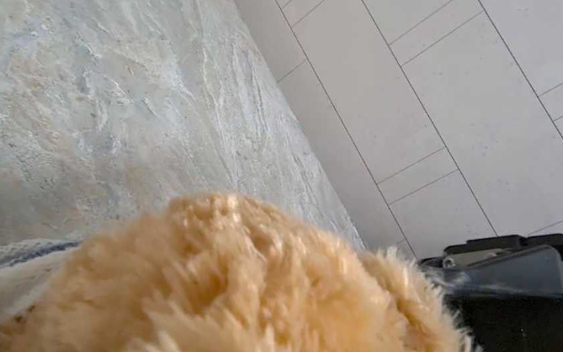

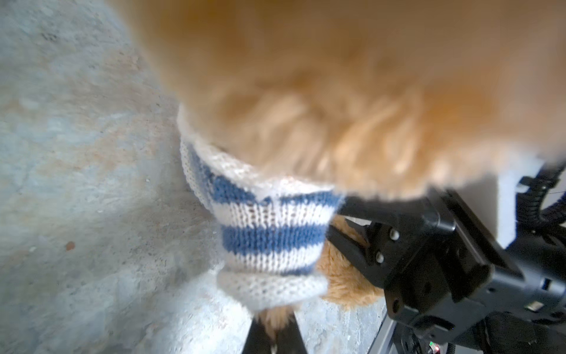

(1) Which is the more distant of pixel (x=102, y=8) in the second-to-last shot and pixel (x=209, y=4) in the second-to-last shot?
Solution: Out of pixel (x=102, y=8) in the second-to-last shot and pixel (x=209, y=4) in the second-to-last shot, the one further from the camera is pixel (x=209, y=4) in the second-to-last shot.
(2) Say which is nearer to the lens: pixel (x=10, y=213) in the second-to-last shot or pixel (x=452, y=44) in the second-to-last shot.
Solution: The nearer to the camera, of pixel (x=10, y=213) in the second-to-last shot and pixel (x=452, y=44) in the second-to-last shot, is pixel (x=10, y=213) in the second-to-last shot.
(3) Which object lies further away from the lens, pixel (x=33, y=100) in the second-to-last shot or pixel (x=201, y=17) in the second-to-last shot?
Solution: Comparing pixel (x=33, y=100) in the second-to-last shot with pixel (x=201, y=17) in the second-to-last shot, the object at greater depth is pixel (x=201, y=17) in the second-to-last shot.
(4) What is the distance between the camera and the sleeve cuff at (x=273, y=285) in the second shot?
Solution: The sleeve cuff at (x=273, y=285) in the second shot sits 66 millimeters from the camera.
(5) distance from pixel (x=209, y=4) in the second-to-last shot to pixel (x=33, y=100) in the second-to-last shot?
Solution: Going straight from pixel (x=209, y=4) in the second-to-last shot to pixel (x=33, y=100) in the second-to-last shot covers 397 millimeters.
